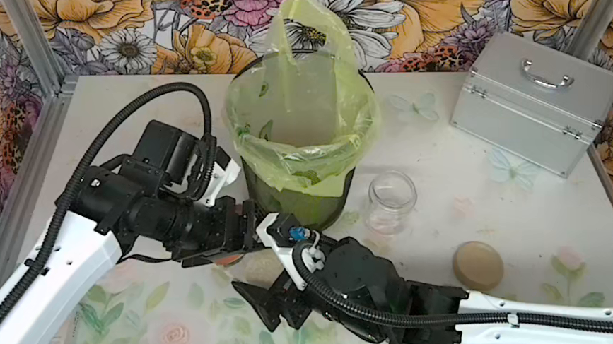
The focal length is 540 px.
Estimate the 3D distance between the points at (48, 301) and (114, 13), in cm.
81.7
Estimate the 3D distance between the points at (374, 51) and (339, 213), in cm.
41.7
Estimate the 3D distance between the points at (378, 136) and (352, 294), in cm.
30.2
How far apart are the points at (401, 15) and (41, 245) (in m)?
0.885
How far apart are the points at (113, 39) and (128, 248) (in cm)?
77.5
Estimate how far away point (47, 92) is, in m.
1.262
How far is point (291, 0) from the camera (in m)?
0.865
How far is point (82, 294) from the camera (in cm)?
49.3
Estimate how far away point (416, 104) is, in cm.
119.2
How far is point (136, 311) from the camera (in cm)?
89.5
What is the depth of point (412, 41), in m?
1.203
